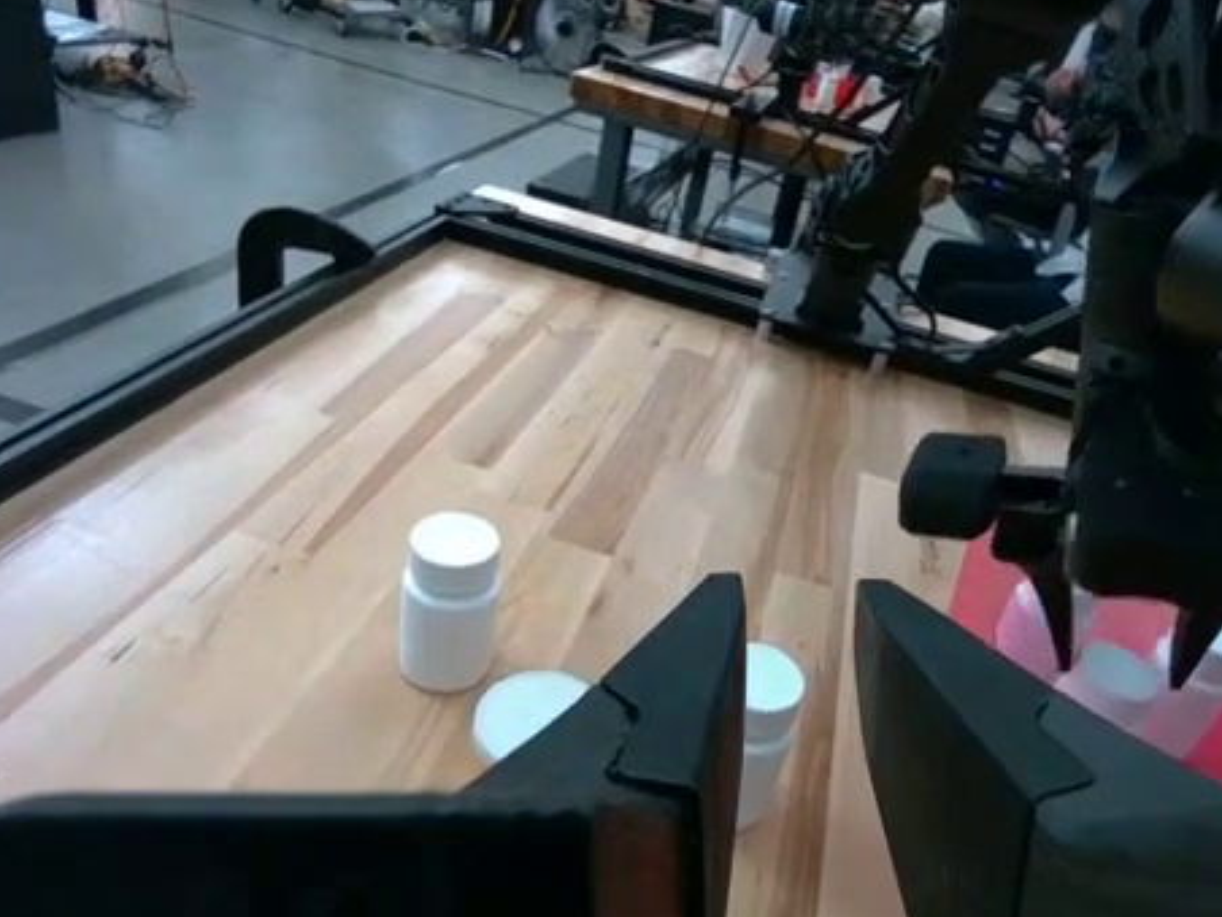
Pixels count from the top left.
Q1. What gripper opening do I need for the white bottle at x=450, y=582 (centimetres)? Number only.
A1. 3.8

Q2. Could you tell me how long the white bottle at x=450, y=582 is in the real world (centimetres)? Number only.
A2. 7.8

